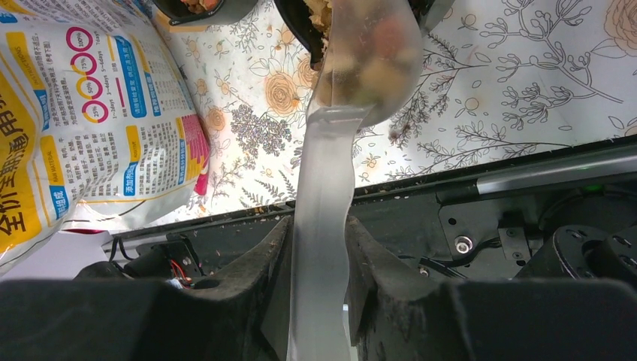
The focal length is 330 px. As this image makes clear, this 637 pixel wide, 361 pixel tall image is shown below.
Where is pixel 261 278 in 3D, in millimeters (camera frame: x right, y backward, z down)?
(-14, -78, 23)

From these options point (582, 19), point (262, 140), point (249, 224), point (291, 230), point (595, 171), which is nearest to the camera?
point (291, 230)

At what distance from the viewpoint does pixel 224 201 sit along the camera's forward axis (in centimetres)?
43.7

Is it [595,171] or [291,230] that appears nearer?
[291,230]

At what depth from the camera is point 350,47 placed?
13.0 centimetres

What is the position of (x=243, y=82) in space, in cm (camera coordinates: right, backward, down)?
(-8.2, -33.9, -10.6)

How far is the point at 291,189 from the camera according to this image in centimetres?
36.0

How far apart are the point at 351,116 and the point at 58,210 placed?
26.4cm

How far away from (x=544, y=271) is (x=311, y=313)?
0.092 m

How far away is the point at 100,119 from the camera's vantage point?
26.7 cm

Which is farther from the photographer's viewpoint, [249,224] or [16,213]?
[249,224]

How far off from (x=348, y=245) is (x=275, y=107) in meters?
0.236

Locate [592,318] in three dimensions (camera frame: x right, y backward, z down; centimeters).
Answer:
(2.6, -3.1, 1.3)

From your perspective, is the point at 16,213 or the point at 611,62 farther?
the point at 16,213

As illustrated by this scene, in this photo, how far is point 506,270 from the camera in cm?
25.2

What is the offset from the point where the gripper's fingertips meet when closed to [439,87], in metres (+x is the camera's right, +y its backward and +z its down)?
(0.088, -0.090, -0.090)

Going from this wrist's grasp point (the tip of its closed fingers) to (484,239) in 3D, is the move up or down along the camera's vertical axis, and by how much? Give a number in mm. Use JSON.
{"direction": "down", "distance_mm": 25}

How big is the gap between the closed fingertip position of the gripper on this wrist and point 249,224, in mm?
292

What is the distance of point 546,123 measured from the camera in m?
0.212

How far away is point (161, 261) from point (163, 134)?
0.334 metres

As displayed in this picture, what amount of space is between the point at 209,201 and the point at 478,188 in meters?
0.346

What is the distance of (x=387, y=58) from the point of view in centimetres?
13.2

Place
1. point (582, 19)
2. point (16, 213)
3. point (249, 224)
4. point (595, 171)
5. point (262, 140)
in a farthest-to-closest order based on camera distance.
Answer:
1. point (249, 224)
2. point (262, 140)
3. point (16, 213)
4. point (595, 171)
5. point (582, 19)

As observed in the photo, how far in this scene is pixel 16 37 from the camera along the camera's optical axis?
219 millimetres

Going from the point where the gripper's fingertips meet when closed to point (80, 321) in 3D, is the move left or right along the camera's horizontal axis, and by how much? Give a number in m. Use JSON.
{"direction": "left", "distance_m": 0.023}

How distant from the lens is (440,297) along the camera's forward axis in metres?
0.037
